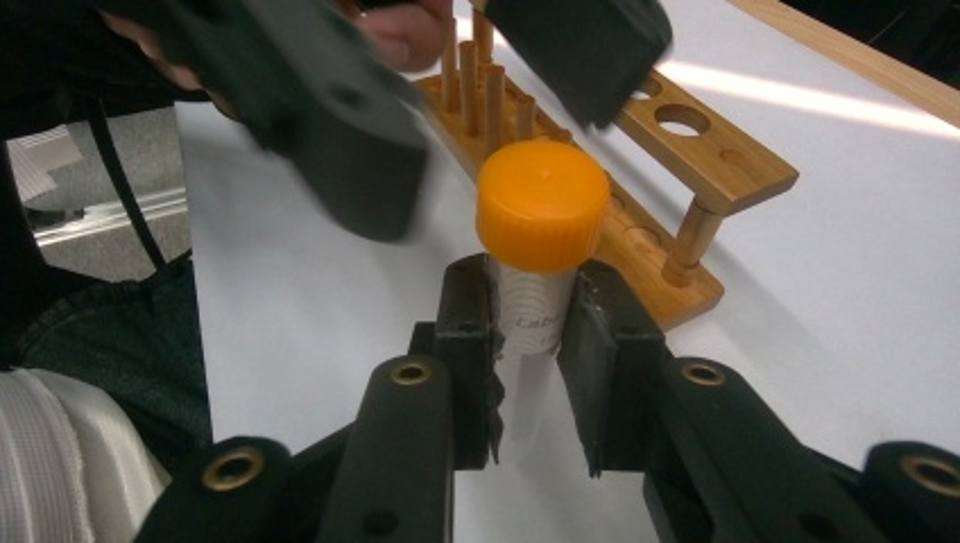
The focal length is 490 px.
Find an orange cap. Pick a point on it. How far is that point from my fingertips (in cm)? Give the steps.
Where the fingertips would meet: pixel (518, 299), depth ~ 11.2 cm
Orange cap: pixel (542, 186), depth ~ 6.3 cm
Forward = object depth - fingertip depth = 6.3 - 11.2 = -4.9 cm
Right of the fingertips ~ -0.1 cm
Down from the fingertips ~ -1.7 cm
Straight-line distance = sqrt(forward**2 + right**2 + down**2) = sqrt((-4.9)**2 + (-0.1)**2 + (-1.7)**2) = 5.2 cm
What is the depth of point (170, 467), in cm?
24.0
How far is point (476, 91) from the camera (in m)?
0.288
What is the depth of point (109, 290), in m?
0.303
